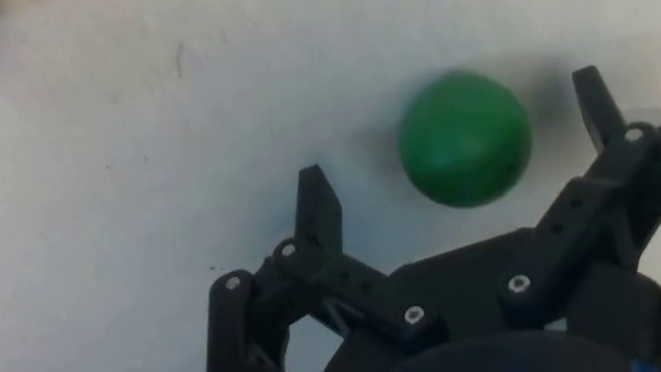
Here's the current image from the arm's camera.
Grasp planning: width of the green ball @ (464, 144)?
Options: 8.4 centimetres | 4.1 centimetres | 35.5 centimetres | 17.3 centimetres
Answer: 4.1 centimetres
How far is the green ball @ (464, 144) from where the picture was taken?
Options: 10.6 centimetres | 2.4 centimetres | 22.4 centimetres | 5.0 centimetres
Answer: 22.4 centimetres
